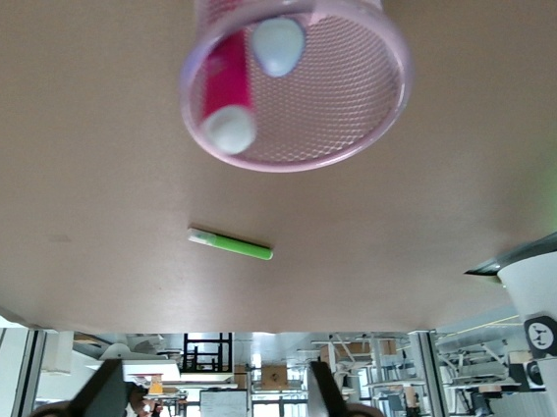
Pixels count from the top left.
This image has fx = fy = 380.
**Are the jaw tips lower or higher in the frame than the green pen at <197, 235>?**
lower

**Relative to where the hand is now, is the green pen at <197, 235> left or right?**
left

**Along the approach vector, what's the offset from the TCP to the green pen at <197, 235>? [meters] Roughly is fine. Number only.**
0.32

